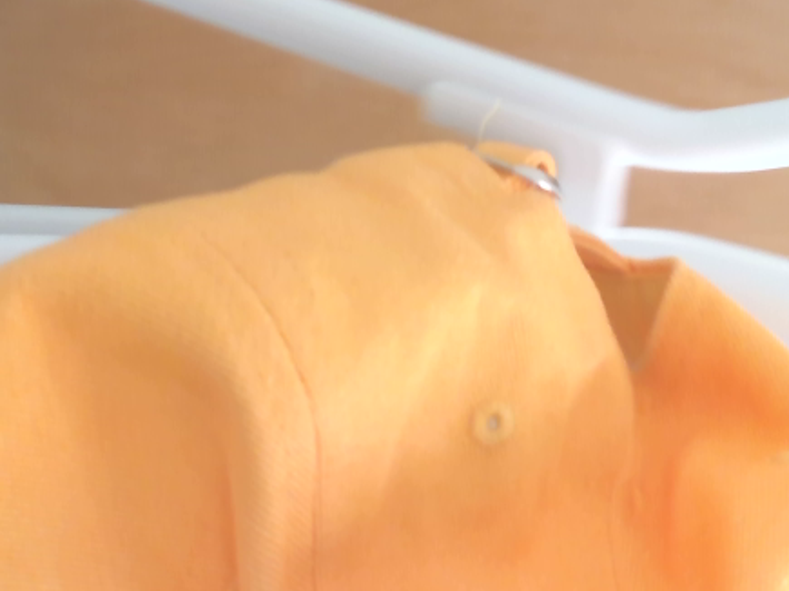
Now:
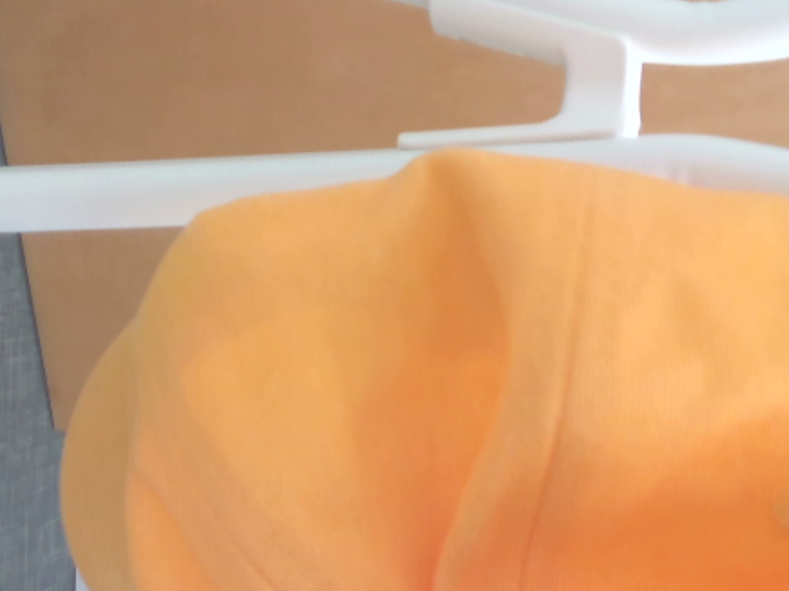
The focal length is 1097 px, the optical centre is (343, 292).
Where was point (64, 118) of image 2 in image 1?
[33, 117]
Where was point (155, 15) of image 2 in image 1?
[130, 19]
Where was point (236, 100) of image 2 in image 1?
[209, 109]
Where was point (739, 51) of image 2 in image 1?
[723, 161]
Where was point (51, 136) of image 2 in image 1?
[19, 134]
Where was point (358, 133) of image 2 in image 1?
[329, 148]
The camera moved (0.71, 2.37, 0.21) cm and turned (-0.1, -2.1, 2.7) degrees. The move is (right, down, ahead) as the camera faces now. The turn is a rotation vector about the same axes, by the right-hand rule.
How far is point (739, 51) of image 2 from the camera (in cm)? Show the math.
In image 1: (723, 161)
Lens distortion: small
Without the rotation = (723, 161) rotated by (0.1, 2.1, -2.7) degrees = (762, 138)
Parallax in y = 138 − 51 = 87 px
Pixels from centre = 138 − 292 = -154 px
Depth = (focal length × move down − pixels from centre × move ahead) / parallax = (1097 × 2.37 − (-154) × 0.21) / 87 = (2599.89 − (-32.34)) / 87 = 2632.23 / 87 = 30.3 cm
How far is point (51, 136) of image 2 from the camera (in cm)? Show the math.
In image 1: (19, 134)
Lens distortion: small
Without the rotation = (19, 134) rotated by (0.1, 2.1, -2.7) degrees = (55, 148)
Parallax in y = 148 − 136 = 12 px
Pixels from centre = 148 − 292 = -144 px
Depth = (focal length × move down − pixels from centre × move ahead) / parallax = (1097 × 2.37 − (-144) × 0.21) / 12 = (2599.89 − (-30.24)) / 12 = 2630.13 / 12 = 219.2 cm
